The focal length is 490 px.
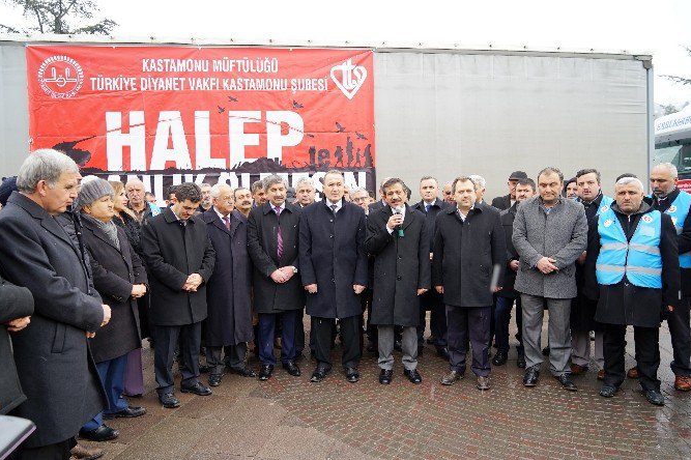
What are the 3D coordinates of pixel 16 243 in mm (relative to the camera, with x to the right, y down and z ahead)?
(-1577, 67, 2330)

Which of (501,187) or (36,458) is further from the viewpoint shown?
(501,187)

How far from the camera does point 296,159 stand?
25.1 ft

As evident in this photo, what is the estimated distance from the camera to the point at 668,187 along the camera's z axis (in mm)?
4472

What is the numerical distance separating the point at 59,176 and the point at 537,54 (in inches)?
290

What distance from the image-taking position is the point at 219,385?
15.2ft

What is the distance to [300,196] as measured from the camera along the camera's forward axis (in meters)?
5.47

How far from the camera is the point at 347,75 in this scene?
7.54m

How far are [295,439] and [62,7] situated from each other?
2281 centimetres

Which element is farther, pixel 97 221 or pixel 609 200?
pixel 609 200

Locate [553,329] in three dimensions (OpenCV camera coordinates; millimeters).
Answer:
(1975, 948, 4623)

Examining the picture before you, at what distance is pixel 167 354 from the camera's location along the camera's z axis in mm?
4213

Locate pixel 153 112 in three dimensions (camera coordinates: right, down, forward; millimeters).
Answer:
(-2925, -1794, 7430)

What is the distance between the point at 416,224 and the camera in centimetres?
477

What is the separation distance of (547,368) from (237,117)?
18.1 feet

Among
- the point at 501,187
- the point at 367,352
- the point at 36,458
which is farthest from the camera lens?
the point at 501,187

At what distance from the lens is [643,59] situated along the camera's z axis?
26.2 feet

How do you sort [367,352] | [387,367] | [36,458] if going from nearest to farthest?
[36,458], [387,367], [367,352]

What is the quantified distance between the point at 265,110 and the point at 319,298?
387 centimetres

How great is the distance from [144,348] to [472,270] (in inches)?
162

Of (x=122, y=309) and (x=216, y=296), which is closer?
(x=122, y=309)

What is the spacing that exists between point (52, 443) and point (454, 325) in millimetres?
3410

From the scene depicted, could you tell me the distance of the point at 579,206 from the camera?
14.8 ft
